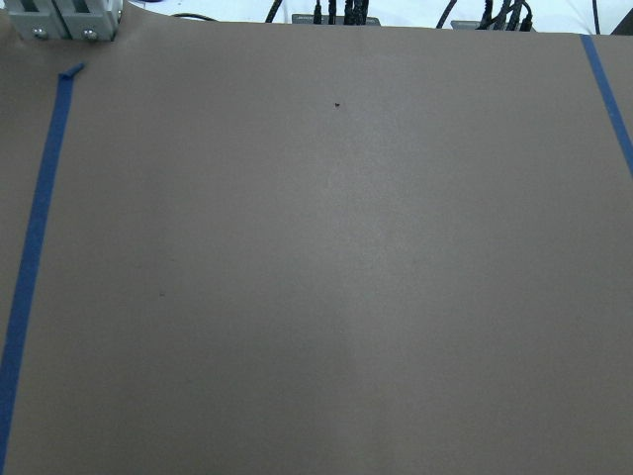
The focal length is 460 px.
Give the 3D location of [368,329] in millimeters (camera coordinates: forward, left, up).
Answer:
(264, -29, -54)

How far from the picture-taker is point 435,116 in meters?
0.334

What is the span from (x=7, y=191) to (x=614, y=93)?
0.441 meters

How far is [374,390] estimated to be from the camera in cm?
25.0

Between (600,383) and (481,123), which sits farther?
(481,123)

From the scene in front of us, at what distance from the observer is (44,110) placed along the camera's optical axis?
0.990 feet

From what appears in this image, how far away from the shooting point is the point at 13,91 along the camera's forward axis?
305 millimetres

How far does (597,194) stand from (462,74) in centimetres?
13.2

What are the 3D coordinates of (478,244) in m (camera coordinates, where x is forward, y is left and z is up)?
(0.294, -0.103, -0.006)

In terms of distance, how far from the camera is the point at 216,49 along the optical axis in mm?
338

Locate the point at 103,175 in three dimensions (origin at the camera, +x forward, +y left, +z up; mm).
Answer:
(287, 135, 38)

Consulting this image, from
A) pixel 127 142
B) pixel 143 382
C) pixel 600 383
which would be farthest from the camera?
pixel 127 142

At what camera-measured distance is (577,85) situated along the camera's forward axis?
1.184ft

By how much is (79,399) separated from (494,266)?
24.8 centimetres

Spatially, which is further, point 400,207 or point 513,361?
point 400,207

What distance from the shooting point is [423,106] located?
33.6cm

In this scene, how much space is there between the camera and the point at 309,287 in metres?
0.271

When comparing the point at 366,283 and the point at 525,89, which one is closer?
the point at 366,283

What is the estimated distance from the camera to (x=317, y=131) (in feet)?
1.043

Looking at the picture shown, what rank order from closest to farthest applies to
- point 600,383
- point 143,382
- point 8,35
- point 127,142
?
point 143,382
point 600,383
point 127,142
point 8,35

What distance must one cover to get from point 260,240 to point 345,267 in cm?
5.4

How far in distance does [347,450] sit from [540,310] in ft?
0.473

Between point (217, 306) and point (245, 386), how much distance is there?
0.047 metres
